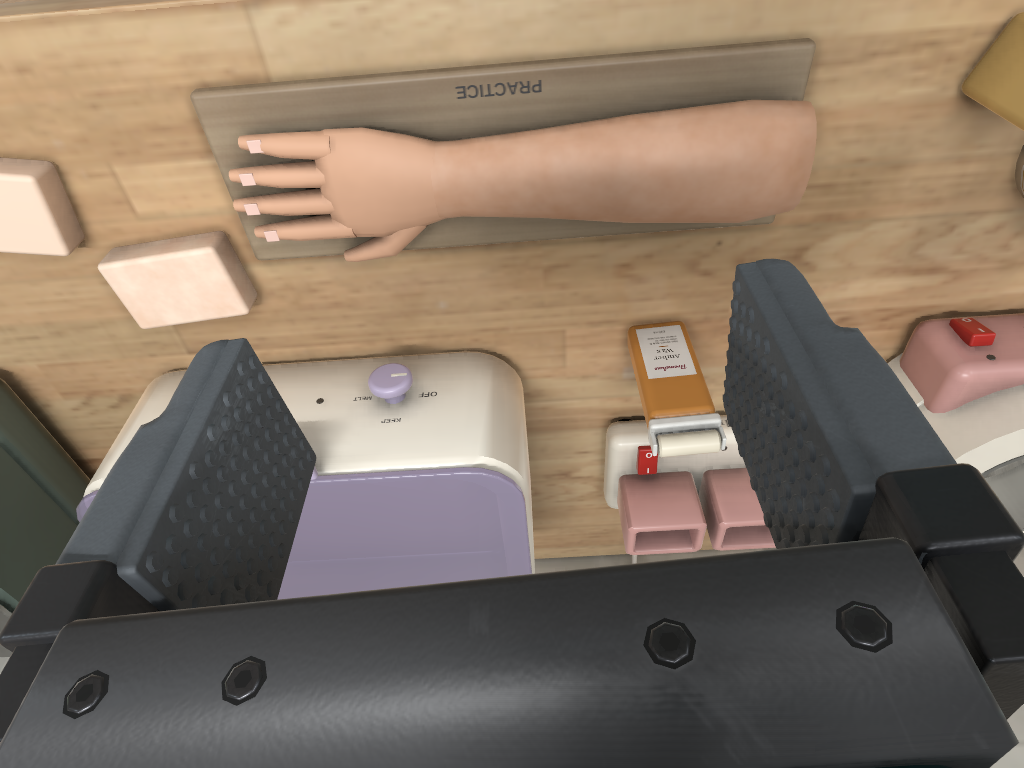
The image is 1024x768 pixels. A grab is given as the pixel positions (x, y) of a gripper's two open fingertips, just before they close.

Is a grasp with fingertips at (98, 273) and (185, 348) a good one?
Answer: No

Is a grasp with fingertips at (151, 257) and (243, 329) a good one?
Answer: No

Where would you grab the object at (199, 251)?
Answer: [[204, 225], [257, 303]]

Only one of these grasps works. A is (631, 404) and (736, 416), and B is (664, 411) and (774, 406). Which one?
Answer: A

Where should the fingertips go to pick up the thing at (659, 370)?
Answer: [[632, 434], [729, 395]]

